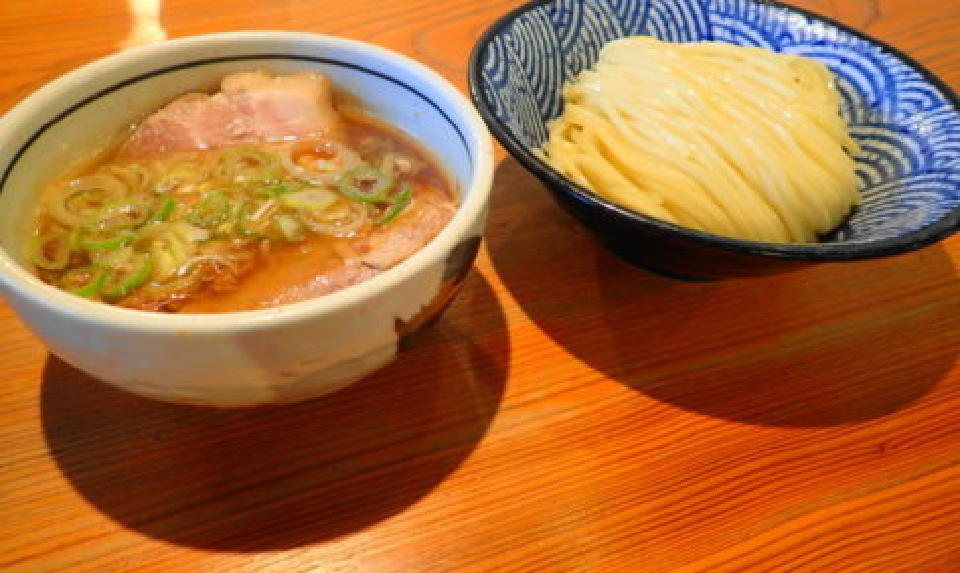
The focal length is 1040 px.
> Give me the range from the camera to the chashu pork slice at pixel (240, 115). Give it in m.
0.365 metres.
